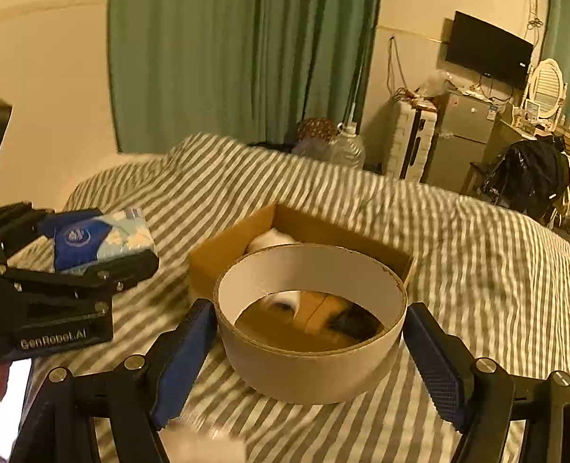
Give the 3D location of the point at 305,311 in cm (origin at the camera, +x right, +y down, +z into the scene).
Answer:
(2.7, 10.9, 39.2)

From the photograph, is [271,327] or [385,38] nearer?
[271,327]

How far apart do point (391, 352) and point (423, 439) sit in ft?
0.533

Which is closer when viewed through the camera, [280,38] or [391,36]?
[391,36]

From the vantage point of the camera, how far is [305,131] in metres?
2.256

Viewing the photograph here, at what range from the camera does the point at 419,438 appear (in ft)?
0.585

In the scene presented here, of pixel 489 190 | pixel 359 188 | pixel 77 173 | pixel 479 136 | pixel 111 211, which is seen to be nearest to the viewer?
pixel 111 211

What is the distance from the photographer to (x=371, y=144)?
7.431 feet

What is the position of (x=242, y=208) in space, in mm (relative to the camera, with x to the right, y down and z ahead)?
(-78, -42, 530)

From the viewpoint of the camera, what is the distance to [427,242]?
47.2cm

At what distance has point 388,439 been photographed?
0.186 meters

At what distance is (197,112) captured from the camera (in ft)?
4.777

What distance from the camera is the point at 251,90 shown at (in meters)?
2.203

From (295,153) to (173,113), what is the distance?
978mm

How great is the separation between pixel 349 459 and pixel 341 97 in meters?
2.423

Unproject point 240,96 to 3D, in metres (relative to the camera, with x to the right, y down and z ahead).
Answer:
(-0.351, -1.014, 2.038)

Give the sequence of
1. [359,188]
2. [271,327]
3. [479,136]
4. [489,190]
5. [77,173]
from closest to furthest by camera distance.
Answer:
[271,327], [359,188], [77,173], [489,190], [479,136]

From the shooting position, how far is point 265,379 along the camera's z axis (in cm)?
9.9

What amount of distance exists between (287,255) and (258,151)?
0.526 meters

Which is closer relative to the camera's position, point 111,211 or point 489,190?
point 111,211

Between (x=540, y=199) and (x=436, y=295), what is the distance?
3.892 feet

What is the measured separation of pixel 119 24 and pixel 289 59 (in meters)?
1.653

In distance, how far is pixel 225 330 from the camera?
0.104 metres
